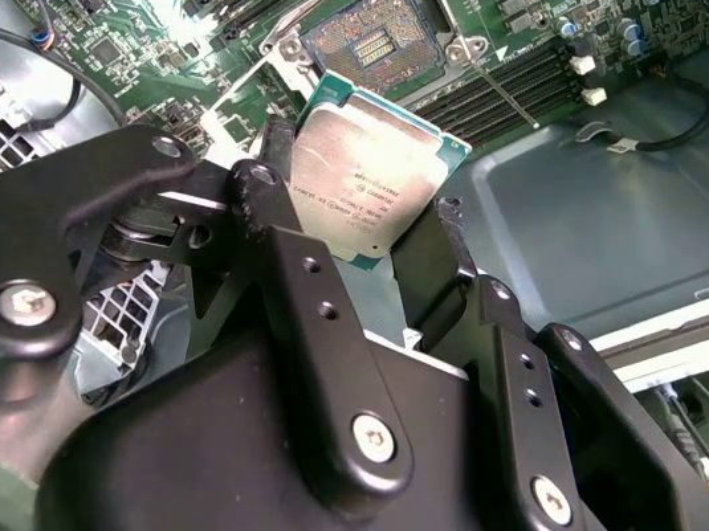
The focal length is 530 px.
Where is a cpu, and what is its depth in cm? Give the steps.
Location: (374, 195)
Endpoints: (294, 140), (422, 210)
Size in pixels = √((422 − 294)² + (210 − 140)²) = 146 px
True size ≈ 4.2 cm
Depth = focal length × true size / size in pixels = 530 × 4.2 / 146 = 15.2 cm
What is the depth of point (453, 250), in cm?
13.3
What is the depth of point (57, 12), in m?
0.266
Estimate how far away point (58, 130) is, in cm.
32.0
